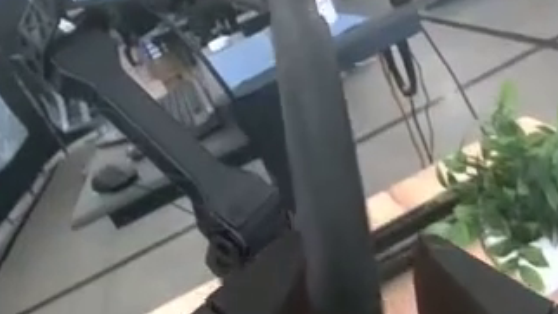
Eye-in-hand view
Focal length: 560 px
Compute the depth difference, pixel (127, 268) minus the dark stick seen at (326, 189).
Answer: about 2.87 m
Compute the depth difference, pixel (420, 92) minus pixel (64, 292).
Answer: about -1.57 m
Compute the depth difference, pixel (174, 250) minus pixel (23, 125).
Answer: about -1.92 m
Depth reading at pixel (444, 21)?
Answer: about 4.19 m
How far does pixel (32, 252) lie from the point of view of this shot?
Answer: about 3.82 m
